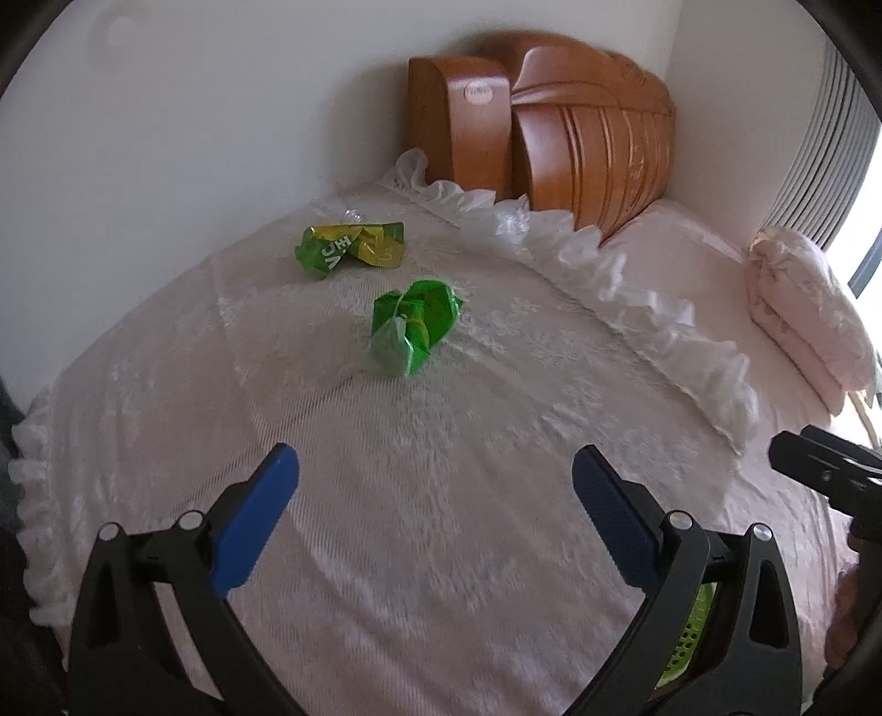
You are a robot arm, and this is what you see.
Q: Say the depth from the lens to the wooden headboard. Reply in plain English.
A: It's about 18.1 in away.
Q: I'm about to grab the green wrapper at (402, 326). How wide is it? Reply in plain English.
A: The green wrapper at (402, 326): about 2.2 in.
